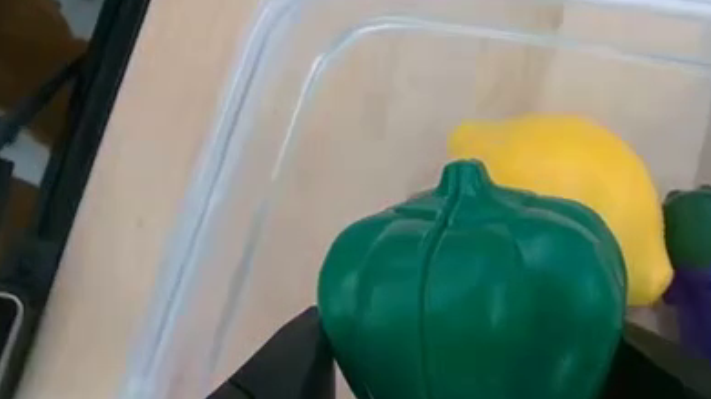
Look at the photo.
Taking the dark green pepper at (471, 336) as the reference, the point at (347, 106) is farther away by 113 mm.
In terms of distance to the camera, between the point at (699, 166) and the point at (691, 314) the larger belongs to the point at (699, 166).
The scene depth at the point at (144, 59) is 225 mm.
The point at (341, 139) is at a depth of 189 mm.
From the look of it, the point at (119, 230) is 211 mm from the camera.
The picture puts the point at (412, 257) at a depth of 83 mm.
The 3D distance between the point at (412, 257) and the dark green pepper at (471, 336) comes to 14 mm.
